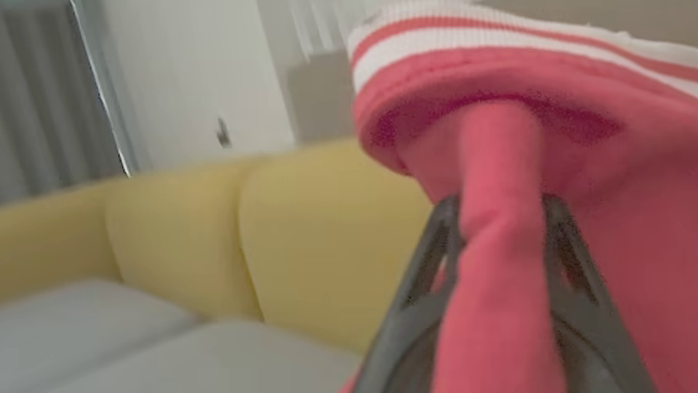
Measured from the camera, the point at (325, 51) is 1.599 m away.
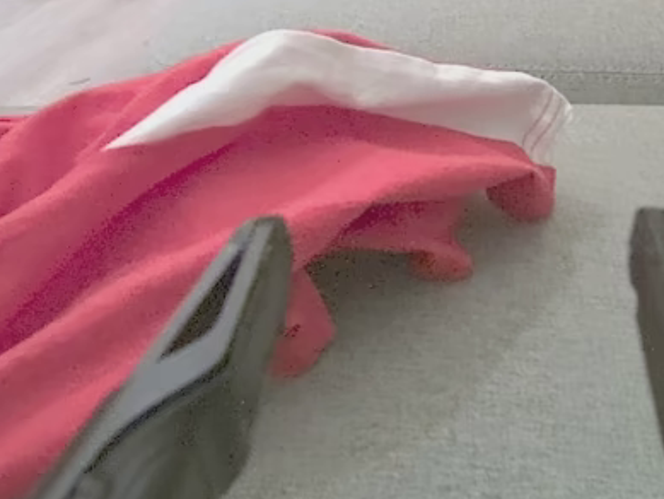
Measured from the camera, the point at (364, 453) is 0.241 m away.
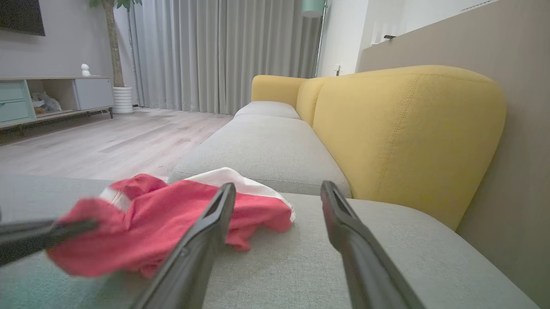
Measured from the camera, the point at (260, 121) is 1.281 m away.
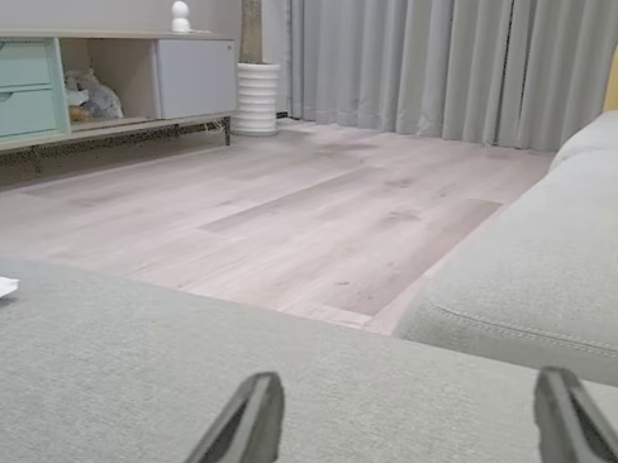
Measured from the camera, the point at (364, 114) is 4.002 m away.
